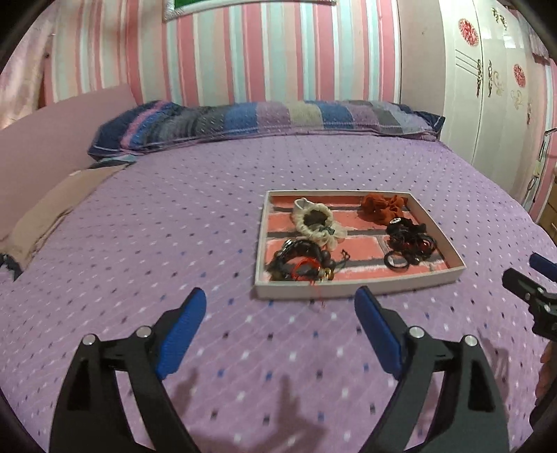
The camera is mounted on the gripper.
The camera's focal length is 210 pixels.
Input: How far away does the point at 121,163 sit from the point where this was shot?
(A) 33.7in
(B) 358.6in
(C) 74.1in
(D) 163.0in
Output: A
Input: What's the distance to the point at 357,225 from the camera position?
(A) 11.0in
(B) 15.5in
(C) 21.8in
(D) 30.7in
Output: B
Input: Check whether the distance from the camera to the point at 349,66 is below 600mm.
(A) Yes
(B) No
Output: B
